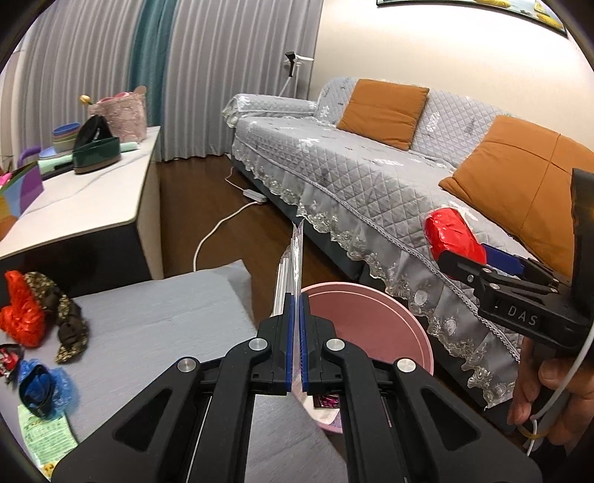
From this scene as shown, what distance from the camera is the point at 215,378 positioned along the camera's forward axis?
0.213 ft

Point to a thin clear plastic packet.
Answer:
[295,253]

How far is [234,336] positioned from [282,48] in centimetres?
239.7

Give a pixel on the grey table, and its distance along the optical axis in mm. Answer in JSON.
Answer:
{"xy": [160, 320], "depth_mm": 228}

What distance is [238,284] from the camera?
34.0cm

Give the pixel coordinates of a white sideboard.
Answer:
(85,208)

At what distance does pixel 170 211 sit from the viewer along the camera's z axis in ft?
3.438

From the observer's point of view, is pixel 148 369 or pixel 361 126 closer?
pixel 148 369

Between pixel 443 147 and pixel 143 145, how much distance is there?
128.2cm

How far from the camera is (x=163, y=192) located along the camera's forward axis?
1.232 metres

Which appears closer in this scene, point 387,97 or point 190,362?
point 190,362

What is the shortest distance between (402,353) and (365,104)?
1.299m

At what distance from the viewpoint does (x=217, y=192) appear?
130.0cm

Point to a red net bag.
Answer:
(22, 312)

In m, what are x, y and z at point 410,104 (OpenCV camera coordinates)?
(0.601, -0.727, 0.943)

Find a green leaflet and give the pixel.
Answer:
(45, 435)

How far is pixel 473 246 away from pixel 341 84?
5.753 feet

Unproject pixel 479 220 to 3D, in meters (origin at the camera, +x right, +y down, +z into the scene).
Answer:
(0.381, -0.046, 0.367)

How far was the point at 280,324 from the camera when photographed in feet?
0.308

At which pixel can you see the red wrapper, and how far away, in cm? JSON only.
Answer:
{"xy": [451, 232], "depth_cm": 16.6}

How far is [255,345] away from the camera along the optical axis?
0.078 meters

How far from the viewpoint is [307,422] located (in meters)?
0.164

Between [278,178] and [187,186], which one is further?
[187,186]
